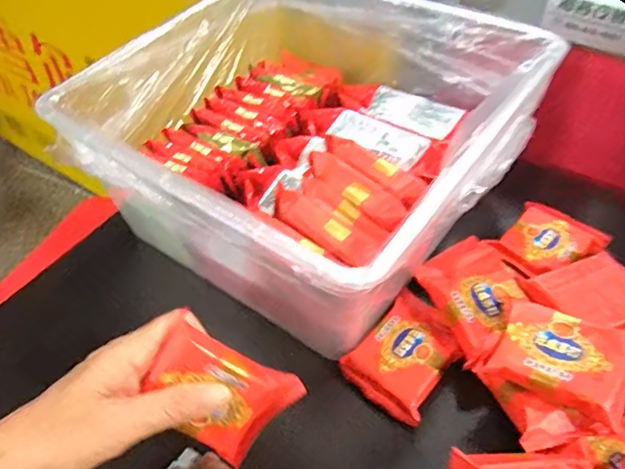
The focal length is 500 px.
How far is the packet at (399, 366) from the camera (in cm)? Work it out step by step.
Opposite edges: (441, 314), (365, 397)
True size ≈ 8.3 cm
Apparent size = √((441 - 365)² + (397 - 314)²) = 113 px
Distance from the camera = focal length · true size / apparent size = 500 · 8.3 / 113 = 36.7 cm
